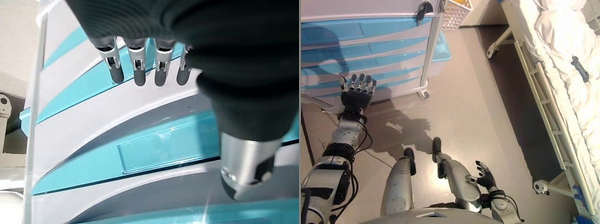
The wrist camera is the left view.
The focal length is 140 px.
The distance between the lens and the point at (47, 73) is 27 cm.
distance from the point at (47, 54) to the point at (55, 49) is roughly 3 cm
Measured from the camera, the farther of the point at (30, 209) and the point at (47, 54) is the point at (47, 54).
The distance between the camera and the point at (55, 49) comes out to 28 cm.
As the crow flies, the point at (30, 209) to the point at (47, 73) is 22 cm.
